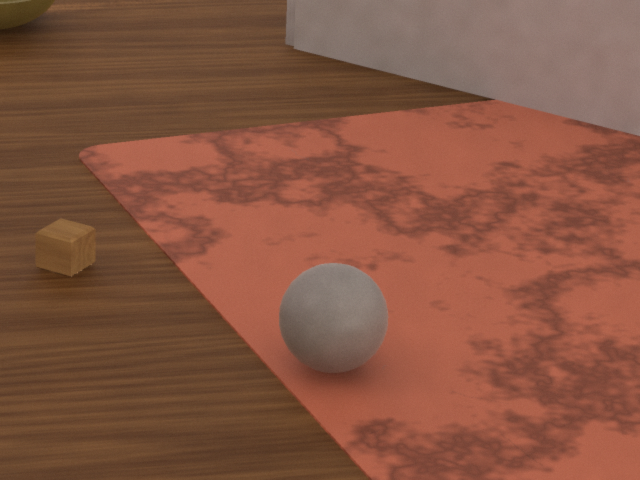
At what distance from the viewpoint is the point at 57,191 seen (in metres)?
1.012

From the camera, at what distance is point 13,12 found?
3.957 feet

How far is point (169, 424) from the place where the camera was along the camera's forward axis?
80.8cm

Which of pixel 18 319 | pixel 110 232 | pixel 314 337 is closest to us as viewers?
pixel 314 337

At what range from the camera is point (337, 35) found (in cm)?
119.8

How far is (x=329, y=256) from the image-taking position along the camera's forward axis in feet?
3.131

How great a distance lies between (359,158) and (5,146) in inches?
6.83

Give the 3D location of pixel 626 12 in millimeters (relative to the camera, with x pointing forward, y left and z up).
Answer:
(1094, -155, 115)

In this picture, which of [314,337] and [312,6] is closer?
[314,337]

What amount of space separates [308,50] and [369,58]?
0.040 m

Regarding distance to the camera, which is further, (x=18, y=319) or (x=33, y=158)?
(x=33, y=158)

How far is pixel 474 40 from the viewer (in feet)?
3.772

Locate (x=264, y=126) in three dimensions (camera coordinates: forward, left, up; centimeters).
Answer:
(110.1, 2.8, 5.8)

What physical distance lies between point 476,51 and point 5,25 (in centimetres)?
26.8

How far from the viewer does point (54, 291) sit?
0.911 metres

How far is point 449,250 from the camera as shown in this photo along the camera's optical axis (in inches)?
38.04

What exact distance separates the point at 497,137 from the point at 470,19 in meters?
0.080
